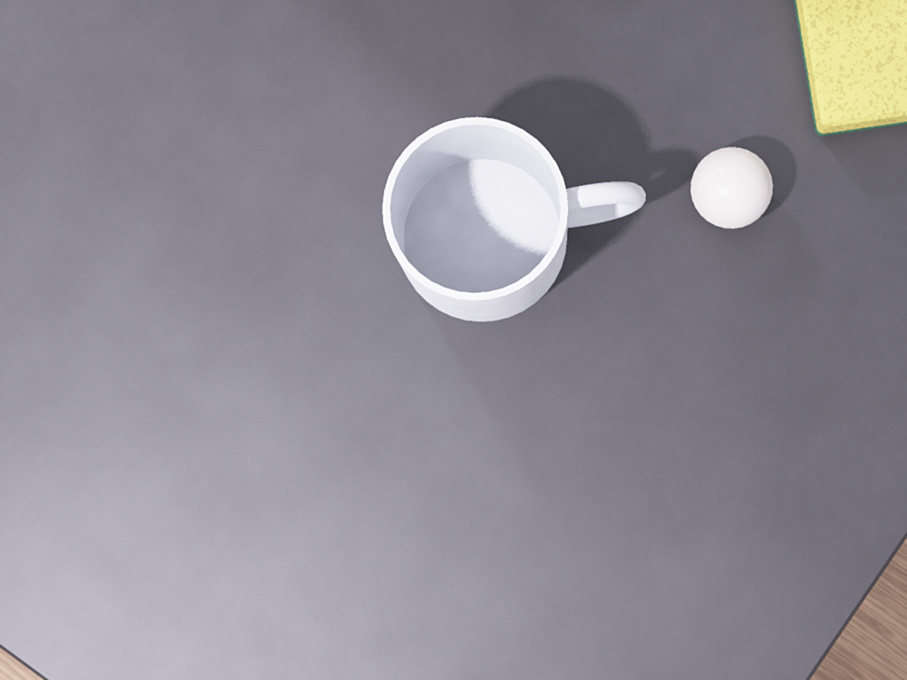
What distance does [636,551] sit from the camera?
911 millimetres

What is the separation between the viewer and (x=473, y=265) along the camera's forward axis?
0.925 meters

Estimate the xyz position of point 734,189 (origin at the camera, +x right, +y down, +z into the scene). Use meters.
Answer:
(0.130, -0.069, 0.889)

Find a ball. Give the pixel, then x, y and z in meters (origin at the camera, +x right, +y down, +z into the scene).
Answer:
[732,188], at (0.128, -0.070, 0.889)

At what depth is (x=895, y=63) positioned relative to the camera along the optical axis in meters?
0.904

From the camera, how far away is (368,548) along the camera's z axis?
918 millimetres

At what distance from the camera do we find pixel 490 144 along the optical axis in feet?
2.934

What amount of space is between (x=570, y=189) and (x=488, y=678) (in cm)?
23.5

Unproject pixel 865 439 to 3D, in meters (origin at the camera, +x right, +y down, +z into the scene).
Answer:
(0.195, 0.047, 0.911)

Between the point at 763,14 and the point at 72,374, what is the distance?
1.240 ft

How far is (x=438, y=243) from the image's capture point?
0.927 metres

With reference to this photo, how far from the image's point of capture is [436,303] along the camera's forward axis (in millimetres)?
901

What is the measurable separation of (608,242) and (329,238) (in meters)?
0.135

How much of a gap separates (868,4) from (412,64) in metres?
0.219

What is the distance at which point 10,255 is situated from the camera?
942 millimetres
